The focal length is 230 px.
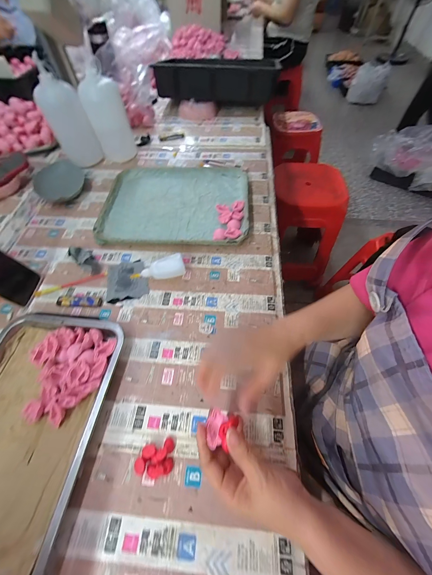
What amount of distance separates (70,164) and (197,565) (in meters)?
0.841

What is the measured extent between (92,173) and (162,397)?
627mm

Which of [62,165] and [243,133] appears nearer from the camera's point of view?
[62,165]

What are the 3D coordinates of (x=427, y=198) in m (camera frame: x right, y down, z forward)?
(1.417, -0.598, 1.525)

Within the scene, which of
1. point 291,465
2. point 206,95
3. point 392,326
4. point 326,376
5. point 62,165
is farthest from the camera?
point 206,95

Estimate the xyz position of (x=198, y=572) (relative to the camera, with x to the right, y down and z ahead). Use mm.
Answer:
(-19, 302, 240)

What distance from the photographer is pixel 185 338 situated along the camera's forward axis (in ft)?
1.251

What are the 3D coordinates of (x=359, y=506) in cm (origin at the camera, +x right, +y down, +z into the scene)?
(20.1, 30.7, 31.9)

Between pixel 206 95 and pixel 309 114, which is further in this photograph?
pixel 309 114

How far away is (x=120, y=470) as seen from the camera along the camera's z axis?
290 mm

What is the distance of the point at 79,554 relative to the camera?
251 millimetres

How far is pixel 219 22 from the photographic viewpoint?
1.508 meters

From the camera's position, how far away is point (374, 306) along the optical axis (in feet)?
0.857

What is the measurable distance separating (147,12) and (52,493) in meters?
1.777

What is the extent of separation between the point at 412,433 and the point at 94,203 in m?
0.703

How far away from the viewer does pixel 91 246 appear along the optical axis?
49.9cm

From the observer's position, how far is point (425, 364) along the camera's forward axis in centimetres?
19.6

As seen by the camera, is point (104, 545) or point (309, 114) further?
point (309, 114)

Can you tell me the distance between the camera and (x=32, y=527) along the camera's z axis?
0.259 m

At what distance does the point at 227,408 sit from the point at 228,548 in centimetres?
13.5

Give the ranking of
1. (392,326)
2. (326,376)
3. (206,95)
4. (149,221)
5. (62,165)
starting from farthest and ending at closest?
(206,95) → (62,165) → (149,221) → (326,376) → (392,326)

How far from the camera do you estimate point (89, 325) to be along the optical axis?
0.380m

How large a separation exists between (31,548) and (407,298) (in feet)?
1.623
